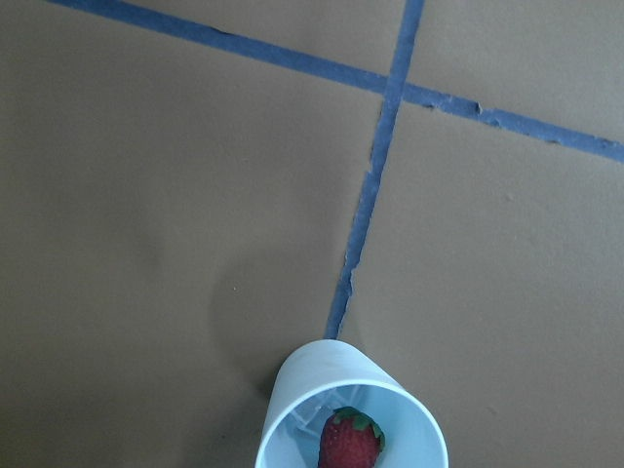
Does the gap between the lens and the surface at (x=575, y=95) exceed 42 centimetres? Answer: No.
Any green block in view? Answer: No.
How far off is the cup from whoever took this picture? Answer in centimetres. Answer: About 18.7 centimetres.
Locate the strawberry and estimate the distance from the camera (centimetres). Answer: (x=349, y=443), 21.8 centimetres
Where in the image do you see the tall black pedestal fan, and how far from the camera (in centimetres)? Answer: Tall black pedestal fan not found.
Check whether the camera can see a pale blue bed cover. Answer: No.
